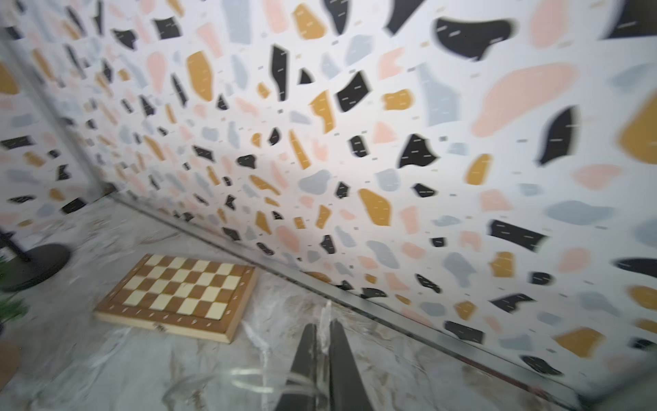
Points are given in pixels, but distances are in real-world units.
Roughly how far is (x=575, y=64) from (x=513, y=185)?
0.103 m

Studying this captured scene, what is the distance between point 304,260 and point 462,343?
0.301 m

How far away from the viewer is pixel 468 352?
358 millimetres

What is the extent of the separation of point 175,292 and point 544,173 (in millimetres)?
540

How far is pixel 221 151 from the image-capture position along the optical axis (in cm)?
42.0

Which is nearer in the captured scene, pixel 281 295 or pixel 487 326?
pixel 487 326

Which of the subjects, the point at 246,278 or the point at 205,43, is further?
the point at 246,278

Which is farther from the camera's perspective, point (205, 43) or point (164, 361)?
point (164, 361)

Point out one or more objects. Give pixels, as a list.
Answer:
- string light [245, 373]

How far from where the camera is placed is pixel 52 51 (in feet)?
1.600

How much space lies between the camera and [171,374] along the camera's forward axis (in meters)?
0.337

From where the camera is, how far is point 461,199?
0.271 m

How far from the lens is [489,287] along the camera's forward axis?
314 mm

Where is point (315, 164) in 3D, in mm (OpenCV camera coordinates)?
(-12, -55, 341)

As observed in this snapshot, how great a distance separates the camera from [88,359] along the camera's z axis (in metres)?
0.355

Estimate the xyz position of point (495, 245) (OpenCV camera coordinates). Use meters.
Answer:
(0.210, 0.046, 0.280)

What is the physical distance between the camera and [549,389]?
32.5cm

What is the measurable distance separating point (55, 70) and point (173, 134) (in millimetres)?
352
